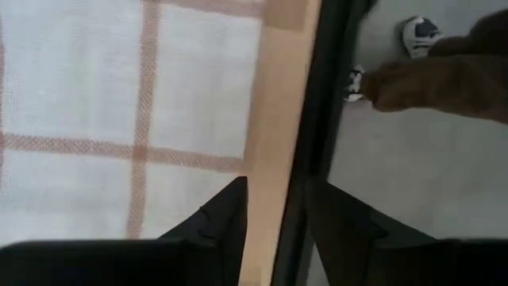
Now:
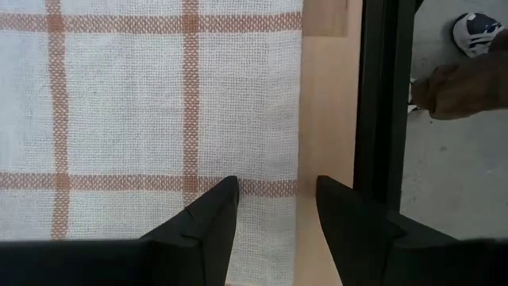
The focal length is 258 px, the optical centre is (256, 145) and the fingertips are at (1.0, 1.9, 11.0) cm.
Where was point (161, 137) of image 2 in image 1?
[112, 104]
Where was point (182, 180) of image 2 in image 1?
[132, 149]
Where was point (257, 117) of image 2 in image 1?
[212, 96]
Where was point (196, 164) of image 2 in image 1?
[147, 134]
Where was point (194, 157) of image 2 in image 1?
[145, 128]
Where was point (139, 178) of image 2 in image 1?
[86, 143]
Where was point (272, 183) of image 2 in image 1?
[220, 156]
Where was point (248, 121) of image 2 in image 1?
[203, 98]
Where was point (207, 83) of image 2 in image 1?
[165, 56]
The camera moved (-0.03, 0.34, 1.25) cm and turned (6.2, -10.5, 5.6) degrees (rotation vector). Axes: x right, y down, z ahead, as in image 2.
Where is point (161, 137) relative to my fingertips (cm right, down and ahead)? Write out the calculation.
Match in image 1: (112, 104)
Lens distortion: small, but there's too little parallax to triangulate reliably
Depth by eye ~ 11.0 cm
Right of the camera = (x - centre x) * depth / focal length = (161 - 256) * 11.0 / 258 = -4.1 cm
Down from the camera = (y - centre y) * depth / focal length = (137 - 145) * 11.0 / 258 = -0.3 cm
From the fingertips = (right, down, depth) - fingertips = (-4.1, -0.3, 11.0) - (1.0, 1.9, 11.0) = (-5.1, -2.2, 0.0) cm
Between the fingers? no
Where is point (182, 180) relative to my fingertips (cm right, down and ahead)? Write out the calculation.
Match in image 1: (132, 149)
Lens distortion: small
Corrected for the turn = (132, 149) rotated by (-6.2, 10.5, -5.6) degrees = (187, 185)
Disparity in x = 187 - 182 = 5 px, too small to triangulate
Depth by eye ~ 11.2 cm
Right of the camera = (x - centre x) * depth / focal length = (182 - 256) * 11.2 / 258 = -3.2 cm
Down from the camera = (y - centre y) * depth / focal length = (180 - 145) * 11.2 / 258 = 1.5 cm
From the fingertips = (right, down, depth) - fingertips = (-3.2, 1.5, 11.2) - (1.0, 1.9, 11.0) = (-4.2, -0.4, 0.2) cm
Between the fingers? maybe
